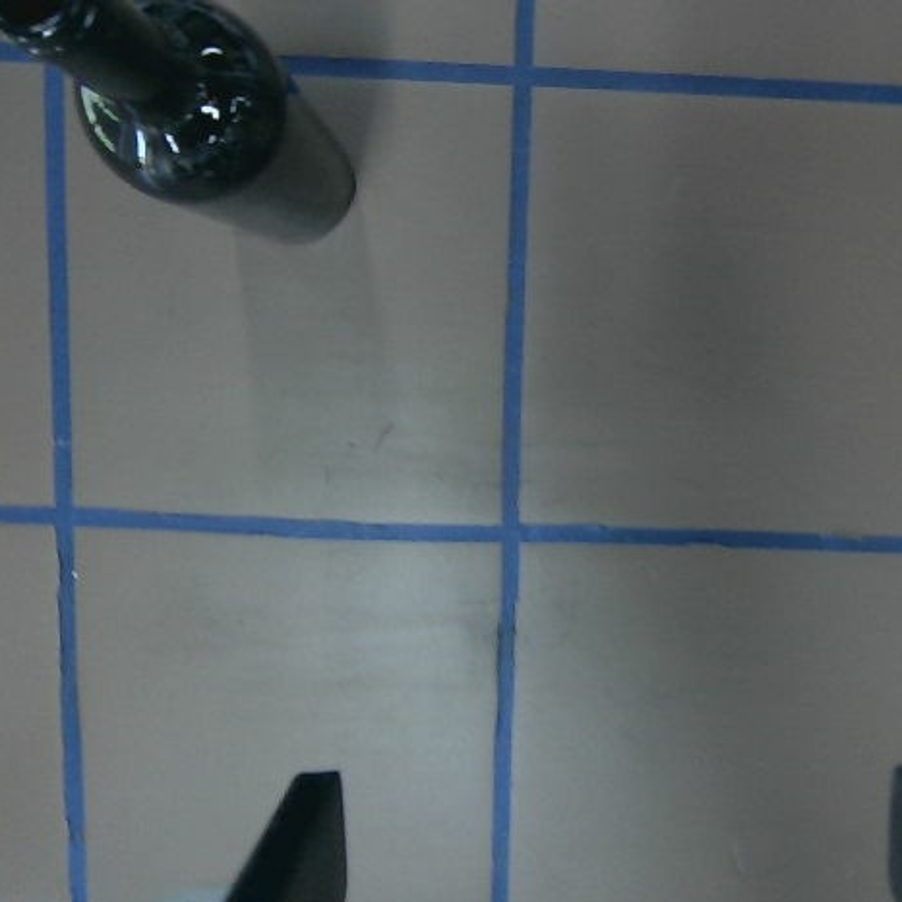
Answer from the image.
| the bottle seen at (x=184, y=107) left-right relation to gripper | Left. |
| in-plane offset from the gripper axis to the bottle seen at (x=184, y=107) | Left 127 millimeters and up 159 millimeters. |
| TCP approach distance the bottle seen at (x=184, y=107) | 144 millimeters. |
